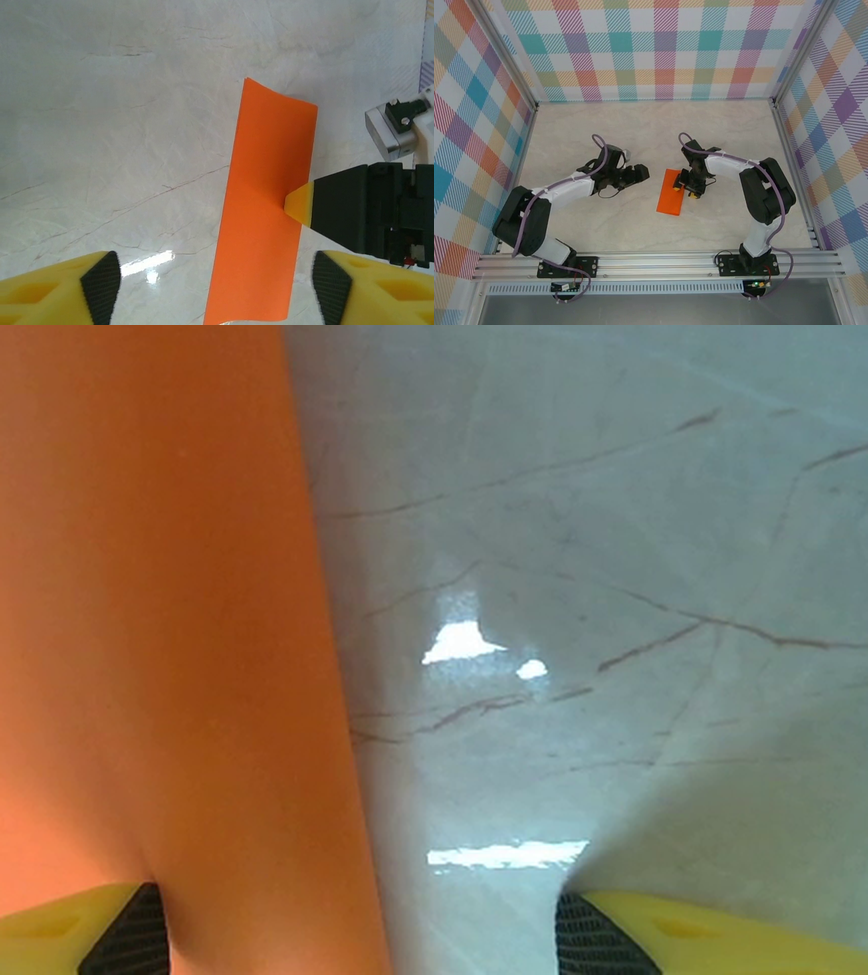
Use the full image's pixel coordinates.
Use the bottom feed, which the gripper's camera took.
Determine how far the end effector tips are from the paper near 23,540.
Roughly 57 millimetres.
